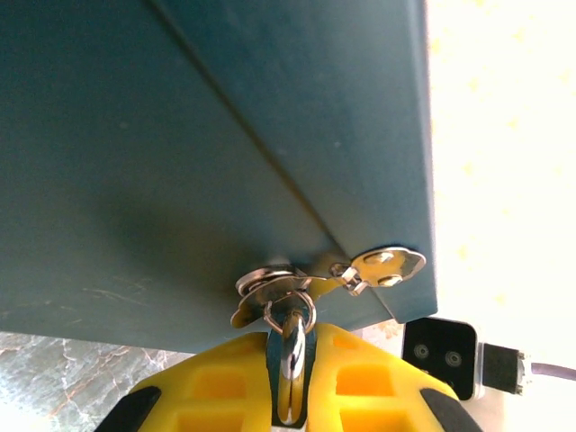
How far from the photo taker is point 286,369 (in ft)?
0.216

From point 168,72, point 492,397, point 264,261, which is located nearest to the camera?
point 168,72

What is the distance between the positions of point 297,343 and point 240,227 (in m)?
0.025

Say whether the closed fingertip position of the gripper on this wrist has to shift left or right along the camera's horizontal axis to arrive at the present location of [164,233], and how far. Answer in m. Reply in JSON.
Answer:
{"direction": "left", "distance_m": 0.021}

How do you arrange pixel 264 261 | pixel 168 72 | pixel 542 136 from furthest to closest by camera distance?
1. pixel 542 136
2. pixel 264 261
3. pixel 168 72

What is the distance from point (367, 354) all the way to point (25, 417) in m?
0.121

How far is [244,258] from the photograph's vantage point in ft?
0.233

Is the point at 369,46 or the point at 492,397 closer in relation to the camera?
the point at 369,46

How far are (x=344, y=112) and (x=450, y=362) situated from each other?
0.657 feet

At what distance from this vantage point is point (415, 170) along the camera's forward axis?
2.11 inches

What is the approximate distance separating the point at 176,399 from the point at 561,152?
2.176 feet

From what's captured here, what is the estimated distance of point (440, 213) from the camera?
1.990 ft

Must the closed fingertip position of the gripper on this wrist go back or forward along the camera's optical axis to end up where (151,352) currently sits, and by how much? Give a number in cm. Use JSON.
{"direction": "forward", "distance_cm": 7.6}

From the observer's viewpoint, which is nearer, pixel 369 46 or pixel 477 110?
pixel 369 46

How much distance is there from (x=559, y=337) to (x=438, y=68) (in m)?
0.473

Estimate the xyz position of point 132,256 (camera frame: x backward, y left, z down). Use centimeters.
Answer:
(-6.5, 2.8, 0.7)

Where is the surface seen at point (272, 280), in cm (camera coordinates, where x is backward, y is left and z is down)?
(-7.4, 0.2, 1.3)

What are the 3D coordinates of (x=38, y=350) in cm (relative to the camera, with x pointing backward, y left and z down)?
(-12.2, 8.5, 4.6)

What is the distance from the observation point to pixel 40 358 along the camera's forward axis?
12.3 cm

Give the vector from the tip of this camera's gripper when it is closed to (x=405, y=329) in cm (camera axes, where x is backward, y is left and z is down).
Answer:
(-12.3, -7.4, 3.5)

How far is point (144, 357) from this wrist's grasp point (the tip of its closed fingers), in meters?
0.103

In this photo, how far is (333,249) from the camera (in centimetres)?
7.2

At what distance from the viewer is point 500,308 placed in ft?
1.856

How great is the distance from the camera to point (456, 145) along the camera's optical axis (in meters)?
0.599

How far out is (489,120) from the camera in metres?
0.579

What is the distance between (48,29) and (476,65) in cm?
69.7

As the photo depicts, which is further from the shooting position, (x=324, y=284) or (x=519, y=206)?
(x=519, y=206)
